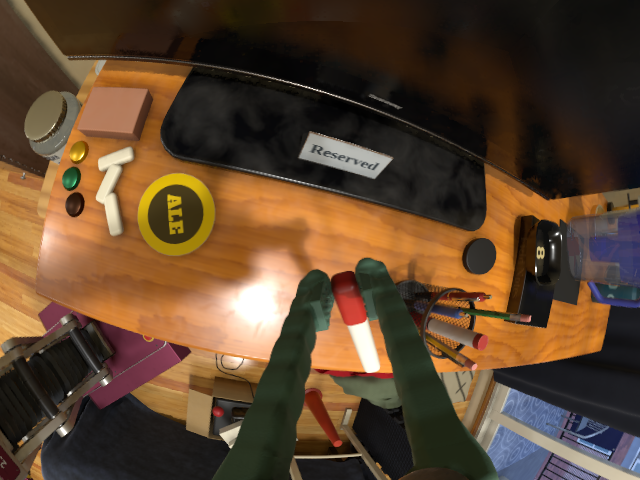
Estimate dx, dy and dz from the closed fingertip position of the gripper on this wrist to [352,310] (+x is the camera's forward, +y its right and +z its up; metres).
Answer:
(0.001, 0.005, -0.017)

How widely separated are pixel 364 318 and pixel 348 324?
12 millimetres

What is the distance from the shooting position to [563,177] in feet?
1.03

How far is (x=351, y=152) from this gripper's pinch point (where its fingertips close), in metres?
0.18

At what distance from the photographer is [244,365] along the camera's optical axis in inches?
48.61

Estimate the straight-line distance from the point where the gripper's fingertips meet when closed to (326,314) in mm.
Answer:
35

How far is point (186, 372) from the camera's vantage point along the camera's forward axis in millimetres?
1150

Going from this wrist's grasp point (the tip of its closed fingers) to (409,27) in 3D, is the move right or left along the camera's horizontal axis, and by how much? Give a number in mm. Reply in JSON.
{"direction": "right", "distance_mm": 54}

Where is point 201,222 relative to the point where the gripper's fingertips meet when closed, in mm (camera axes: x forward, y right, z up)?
(123, -148, 47)

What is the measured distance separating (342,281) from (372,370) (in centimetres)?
10.8

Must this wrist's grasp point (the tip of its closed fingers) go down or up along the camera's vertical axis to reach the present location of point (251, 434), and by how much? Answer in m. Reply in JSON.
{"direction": "down", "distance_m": 0.025}

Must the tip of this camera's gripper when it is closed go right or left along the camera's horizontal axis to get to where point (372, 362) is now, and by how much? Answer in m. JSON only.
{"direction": "right", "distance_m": 0.028}

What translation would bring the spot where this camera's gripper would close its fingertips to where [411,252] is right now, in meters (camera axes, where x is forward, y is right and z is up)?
(0.202, 0.112, 0.010)

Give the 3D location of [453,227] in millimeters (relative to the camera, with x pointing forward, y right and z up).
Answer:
(389, 202, 19)

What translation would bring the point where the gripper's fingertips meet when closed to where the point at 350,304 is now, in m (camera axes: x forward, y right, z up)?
(-0.002, 0.004, -0.013)

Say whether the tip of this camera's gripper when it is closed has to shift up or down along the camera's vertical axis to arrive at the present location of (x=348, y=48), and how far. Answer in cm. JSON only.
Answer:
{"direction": "up", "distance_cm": 19.7}

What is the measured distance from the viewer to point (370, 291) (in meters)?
0.13

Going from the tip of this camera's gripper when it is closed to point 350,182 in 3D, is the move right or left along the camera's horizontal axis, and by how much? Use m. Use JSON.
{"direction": "right", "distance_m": 0.022}

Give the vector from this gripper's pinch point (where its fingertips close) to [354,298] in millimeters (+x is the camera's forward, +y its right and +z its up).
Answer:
(-5, 6, -8)
